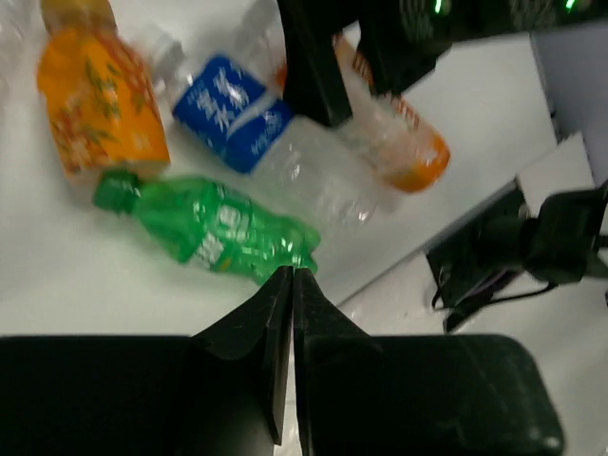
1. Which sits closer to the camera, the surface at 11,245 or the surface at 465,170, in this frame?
I'd say the surface at 11,245.
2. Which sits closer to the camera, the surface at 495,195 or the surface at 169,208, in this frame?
I'd say the surface at 169,208.
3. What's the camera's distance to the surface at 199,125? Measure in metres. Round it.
It's roughly 0.26 metres from the lens.
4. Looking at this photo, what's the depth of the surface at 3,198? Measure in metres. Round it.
Its depth is about 0.23 metres.
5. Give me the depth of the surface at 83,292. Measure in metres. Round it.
Depth: 0.26 metres.
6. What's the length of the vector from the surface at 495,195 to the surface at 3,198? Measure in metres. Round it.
They're about 0.51 metres apart.
